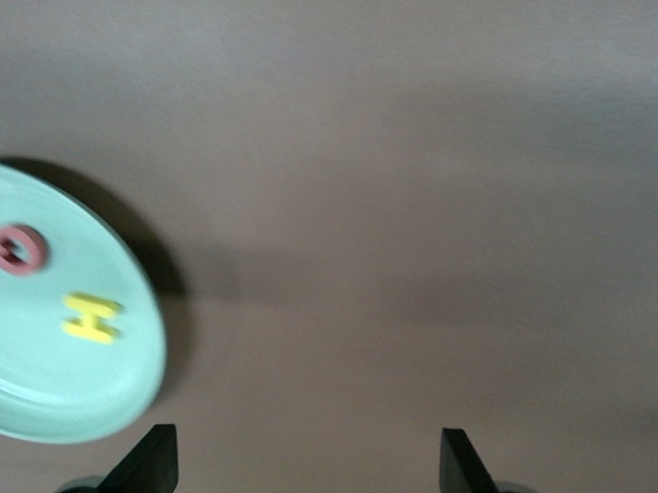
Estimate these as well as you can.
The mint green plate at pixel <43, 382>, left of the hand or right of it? left
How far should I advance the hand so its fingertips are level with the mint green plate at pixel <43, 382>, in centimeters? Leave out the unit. 15.4
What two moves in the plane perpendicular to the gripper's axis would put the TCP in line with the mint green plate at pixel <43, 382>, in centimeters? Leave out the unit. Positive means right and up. [-20.3, -2.5]
